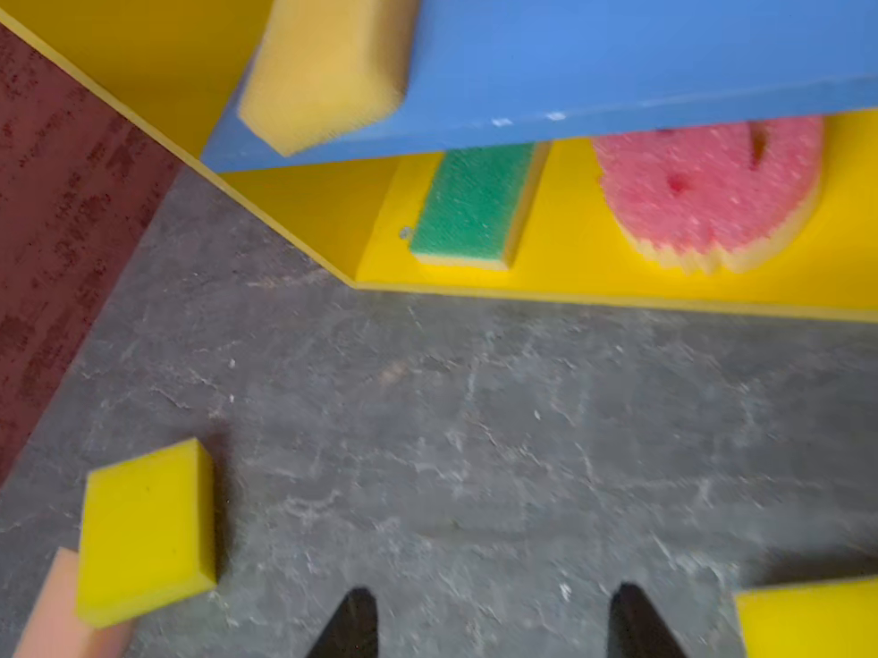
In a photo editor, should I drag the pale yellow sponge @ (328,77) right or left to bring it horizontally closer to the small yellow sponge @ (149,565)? left
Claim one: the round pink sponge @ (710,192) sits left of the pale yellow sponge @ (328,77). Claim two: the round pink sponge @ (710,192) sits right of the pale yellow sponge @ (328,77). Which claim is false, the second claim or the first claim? the first claim
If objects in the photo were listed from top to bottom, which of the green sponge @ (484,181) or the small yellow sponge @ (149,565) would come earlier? the green sponge
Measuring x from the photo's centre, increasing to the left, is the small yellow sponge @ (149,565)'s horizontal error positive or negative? positive
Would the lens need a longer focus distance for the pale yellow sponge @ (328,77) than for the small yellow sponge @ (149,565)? no
